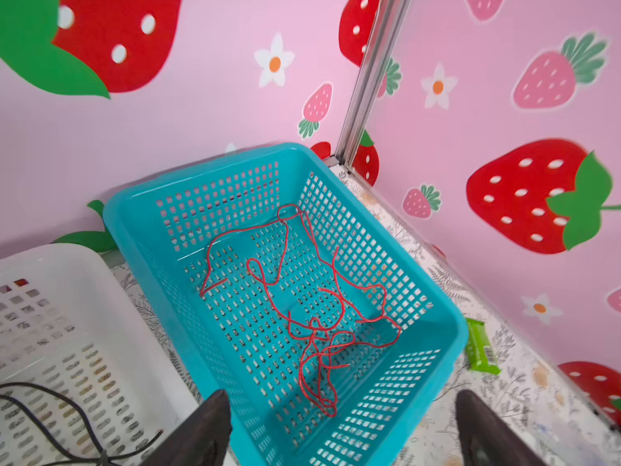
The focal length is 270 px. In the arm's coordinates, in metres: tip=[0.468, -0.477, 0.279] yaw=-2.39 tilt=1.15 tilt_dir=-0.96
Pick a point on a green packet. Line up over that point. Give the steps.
Green packet: pixel (479, 346)
Where the gripper would land: (280, 449)
Offset right in the picture ≈ 0.281 m
Offset up in the picture ≈ 0.122 m
Picture right, in the arm's axes = (cos(yaw), sin(yaw)) = (cos(-2.39), sin(-2.39)) = (-0.731, -0.683)
Picture up, in the arm's axes = (-sin(yaw), cos(yaw)) = (0.683, -0.731)
Move = offset right × picture right + offset up × picture up = 0.281 × (-0.731, -0.683) + 0.122 × (0.683, -0.731) = (-0.122, -0.281) m
Goal = tip + move = (0.468, -0.477) + (-0.122, -0.281) = (0.346, -0.758) m
Distance to move = √((-0.122)² + (-0.281)²) = 0.306 m
Lined up before the move (within 0.02 m)? 0.306 ≥ 0.02, so no
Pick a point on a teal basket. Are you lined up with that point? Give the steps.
Teal basket: pixel (452, 330)
Where the gripper would land: (280, 449)
Offset right in the picture ≈ 0.175 m
Offset up in the picture ≈ 0.104 m
Picture right, in the arm's axes = (cos(yaw), sin(yaw)) = (cos(-2.39), sin(-2.39)) = (-0.731, -0.683)
Picture up, in the arm's axes = (-sin(yaw), cos(yaw)) = (0.683, -0.731)
Move = offset right × picture right + offset up × picture up = 0.175 × (-0.731, -0.683) + 0.104 × (0.683, -0.731) = (-0.057, -0.196) m
Goal = tip + move = (0.468, -0.477) + (-0.057, -0.196) = (0.411, -0.673) m
Distance to move = √((-0.057)² + (-0.196)²) = 0.204 m
Lined up (within 0.02 m)? 0.204 ≥ 0.02, so no
